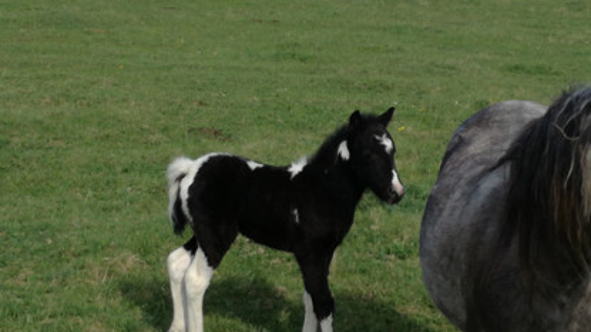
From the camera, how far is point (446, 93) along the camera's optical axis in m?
15.1

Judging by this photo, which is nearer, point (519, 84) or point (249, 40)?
point (519, 84)

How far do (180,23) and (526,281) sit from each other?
19.9 metres

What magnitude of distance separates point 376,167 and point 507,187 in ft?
6.17

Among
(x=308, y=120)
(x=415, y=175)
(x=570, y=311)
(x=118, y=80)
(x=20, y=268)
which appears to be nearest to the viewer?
(x=570, y=311)

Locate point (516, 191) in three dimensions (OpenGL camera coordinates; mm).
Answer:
(1004, -116, -3692)

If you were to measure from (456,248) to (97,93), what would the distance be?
11.0 metres

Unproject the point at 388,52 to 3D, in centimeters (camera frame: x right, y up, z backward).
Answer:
(221, 269, -1949)

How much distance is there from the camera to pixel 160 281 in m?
7.39

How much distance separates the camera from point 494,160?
4.98 metres

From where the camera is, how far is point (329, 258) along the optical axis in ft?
19.9

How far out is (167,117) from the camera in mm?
13018

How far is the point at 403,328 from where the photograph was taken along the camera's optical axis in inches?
261

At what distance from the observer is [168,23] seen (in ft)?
74.3

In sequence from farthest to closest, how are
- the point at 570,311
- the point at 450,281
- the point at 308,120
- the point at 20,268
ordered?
the point at 308,120
the point at 20,268
the point at 450,281
the point at 570,311

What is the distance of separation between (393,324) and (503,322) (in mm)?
2938

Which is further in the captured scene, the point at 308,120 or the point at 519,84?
the point at 519,84

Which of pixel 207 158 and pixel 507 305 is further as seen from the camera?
pixel 207 158

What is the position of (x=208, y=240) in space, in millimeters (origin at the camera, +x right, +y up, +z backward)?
(-627, -542, -6088)

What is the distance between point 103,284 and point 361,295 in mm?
2231

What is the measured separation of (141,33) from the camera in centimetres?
2108

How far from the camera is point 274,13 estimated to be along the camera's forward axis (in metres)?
24.8

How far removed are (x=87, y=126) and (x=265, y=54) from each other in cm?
707
